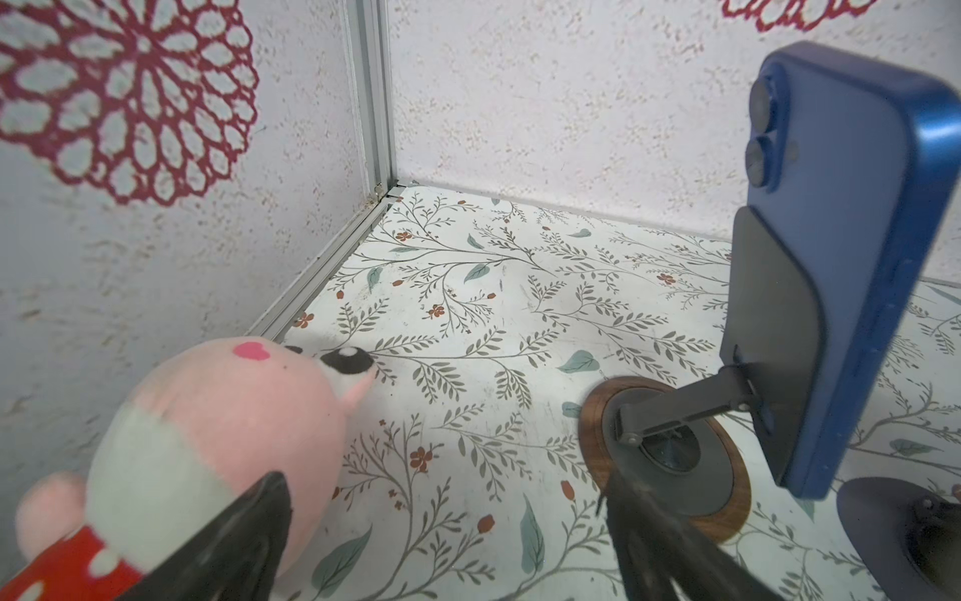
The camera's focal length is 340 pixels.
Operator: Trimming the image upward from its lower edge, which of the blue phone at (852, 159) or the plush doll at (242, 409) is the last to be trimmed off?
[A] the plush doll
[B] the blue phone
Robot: [B]
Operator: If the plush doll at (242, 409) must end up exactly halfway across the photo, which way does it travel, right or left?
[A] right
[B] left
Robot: [A]
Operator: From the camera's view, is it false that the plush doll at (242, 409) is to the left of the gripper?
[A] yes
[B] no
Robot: [B]
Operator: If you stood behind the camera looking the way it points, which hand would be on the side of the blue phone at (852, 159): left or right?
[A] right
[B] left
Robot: [A]
